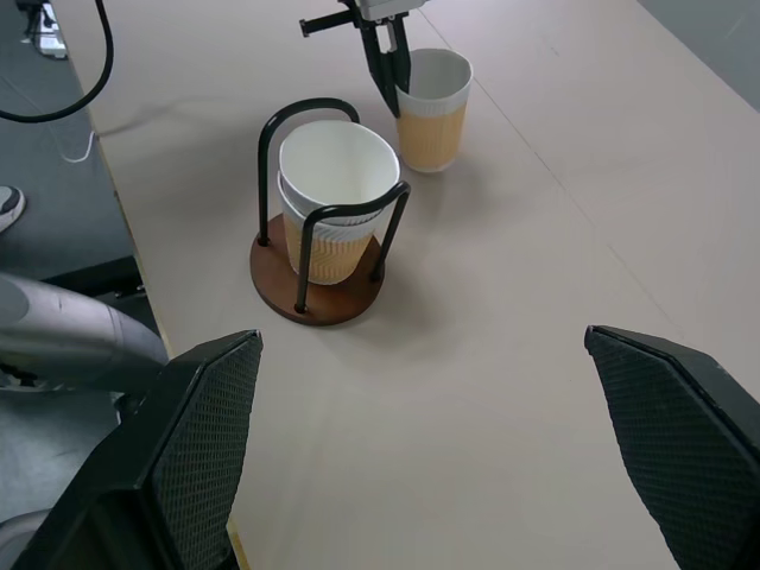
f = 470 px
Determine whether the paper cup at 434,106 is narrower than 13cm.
Yes.
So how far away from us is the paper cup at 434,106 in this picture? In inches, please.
~14.8in.
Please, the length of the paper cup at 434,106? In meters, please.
~0.102m.
